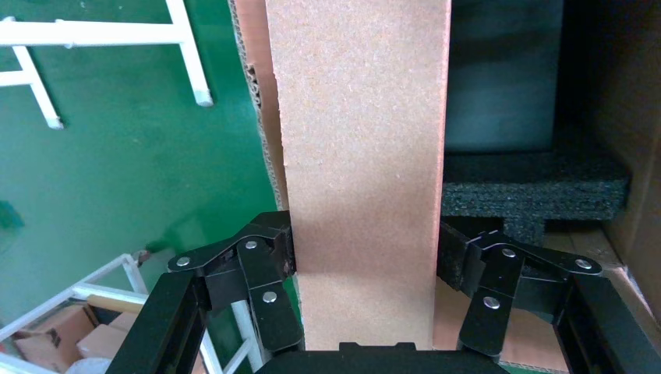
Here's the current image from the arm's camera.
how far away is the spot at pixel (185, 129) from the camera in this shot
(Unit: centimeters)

145.5 centimeters

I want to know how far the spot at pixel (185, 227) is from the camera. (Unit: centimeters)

174.0 centimeters

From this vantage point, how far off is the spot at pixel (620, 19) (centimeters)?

34.1 centimeters

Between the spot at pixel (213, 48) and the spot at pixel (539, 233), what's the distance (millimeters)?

1233 millimeters

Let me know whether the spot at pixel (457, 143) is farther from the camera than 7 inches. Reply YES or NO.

YES

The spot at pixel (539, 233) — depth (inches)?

13.7 inches

